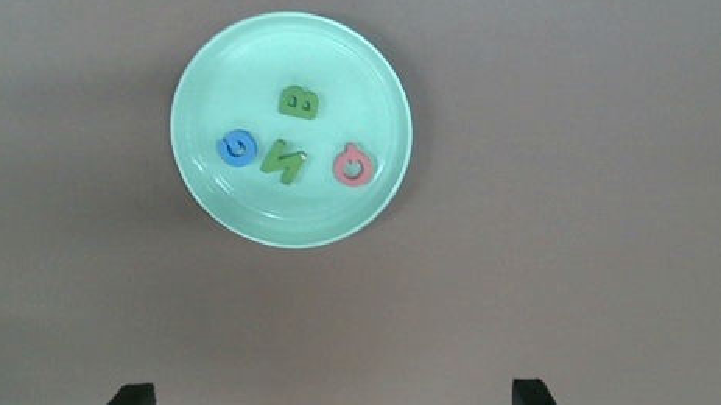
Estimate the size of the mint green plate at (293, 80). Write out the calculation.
Physical size ≈ 19.7 cm
Edges: (172, 130), (411, 130)
Size in pixels = 411 − 172 = 239 px
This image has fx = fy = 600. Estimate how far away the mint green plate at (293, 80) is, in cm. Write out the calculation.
Distance from the camera = focal length × physical size ÷ size in pixels = 600 × 19.7 ÷ 239 = 49.5 cm
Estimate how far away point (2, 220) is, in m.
0.542
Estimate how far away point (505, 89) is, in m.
0.514
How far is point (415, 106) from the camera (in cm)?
51.8
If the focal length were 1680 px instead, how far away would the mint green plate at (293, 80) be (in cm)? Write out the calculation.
Distance from the camera = focal length × physical size ÷ size in pixels = 1680 × 19.7 ÷ 239 = 138.5 cm
